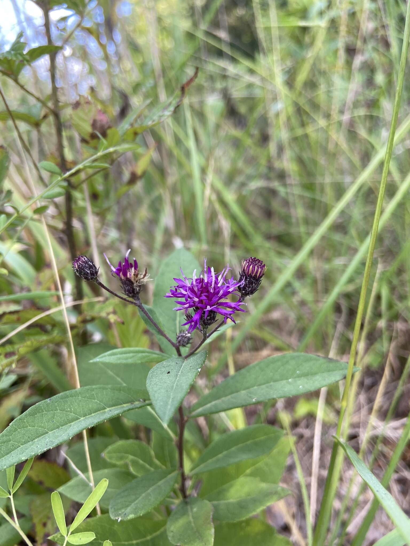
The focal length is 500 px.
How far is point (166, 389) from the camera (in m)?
0.12
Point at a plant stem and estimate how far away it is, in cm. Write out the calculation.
Pixel: (182, 451)
Endpoints: (181, 405), (184, 498)
Size in pixels = sqrt((184 - 181)^2 + (498 - 405)^2) = 93 px
Physical size: about 2.8 cm
Distance from the camera = focal length * physical size / size in pixels = 500 * 2.8 / 93 = 15.1 cm
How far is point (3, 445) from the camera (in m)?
0.12
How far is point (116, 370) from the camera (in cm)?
17.3
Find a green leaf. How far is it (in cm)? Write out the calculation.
Pixel: (270, 382)
Endpoints: (192, 406), (356, 369)
Size in pixels = sqrt((356 - 192)^2 + (406 - 369)^2) = 168 px
Physical size: about 5.0 cm
Distance from the camera = focal length * physical size / size in pixels = 500 * 5.0 / 168 = 14.9 cm
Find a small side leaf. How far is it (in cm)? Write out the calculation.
Pixel: (173, 382)
Endpoints: (155, 410), (202, 350)
Size in pixels = sqrt((202 - 155)^2 + (410 - 350)^2) = 76 px
Physical size: about 1.9 cm
Distance from the camera = focal length * physical size / size in pixels = 500 * 1.9 / 76 = 12.5 cm
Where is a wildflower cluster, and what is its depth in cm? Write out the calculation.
Pixel: (187, 291)
Endpoints: (76, 273), (251, 294)
Size in pixels = sqrt((251 - 76)^2 + (294 - 273)^2) = 176 px
Physical size: about 5.0 cm
Distance from the camera = focal length * physical size / size in pixels = 500 * 5.0 / 176 = 14.2 cm
